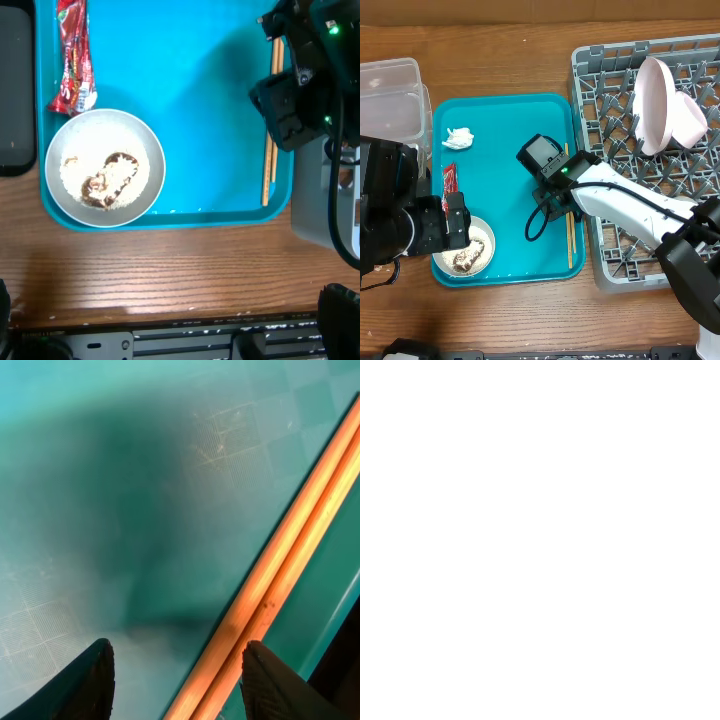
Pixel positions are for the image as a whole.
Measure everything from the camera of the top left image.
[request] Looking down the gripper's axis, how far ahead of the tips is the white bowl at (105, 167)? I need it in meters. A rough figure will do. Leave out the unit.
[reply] 0.25
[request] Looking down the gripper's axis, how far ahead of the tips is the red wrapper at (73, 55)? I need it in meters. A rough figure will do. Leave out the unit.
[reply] 0.27
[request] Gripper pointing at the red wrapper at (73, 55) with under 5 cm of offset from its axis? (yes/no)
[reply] no
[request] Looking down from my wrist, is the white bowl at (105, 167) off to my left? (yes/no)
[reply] yes
